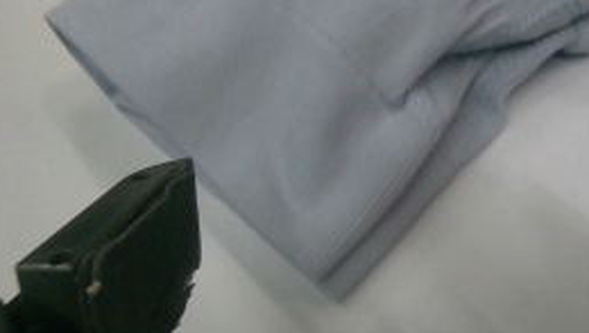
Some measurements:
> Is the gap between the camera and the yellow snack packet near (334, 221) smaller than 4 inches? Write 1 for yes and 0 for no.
No yellow snack packet in view, so I can't say.
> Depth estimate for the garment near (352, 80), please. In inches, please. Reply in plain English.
6.1 inches.
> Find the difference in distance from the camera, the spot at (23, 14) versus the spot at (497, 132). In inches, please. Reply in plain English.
The spot at (23, 14) is farther by 4.1 inches.
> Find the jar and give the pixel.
I don't see any jar in this image.
